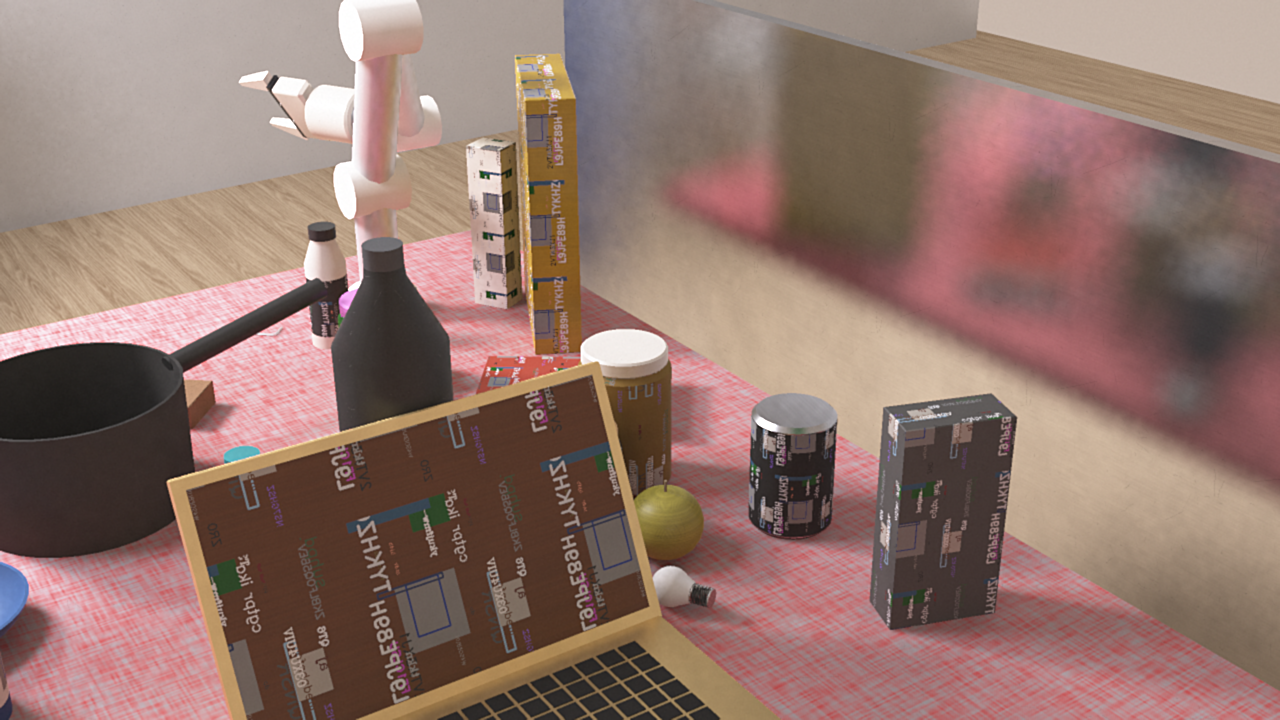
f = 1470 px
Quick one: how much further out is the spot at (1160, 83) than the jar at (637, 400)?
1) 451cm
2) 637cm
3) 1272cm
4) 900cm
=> 1) 451cm
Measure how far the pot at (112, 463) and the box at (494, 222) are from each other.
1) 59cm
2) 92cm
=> 1) 59cm
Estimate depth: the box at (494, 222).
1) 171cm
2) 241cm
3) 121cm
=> 1) 171cm
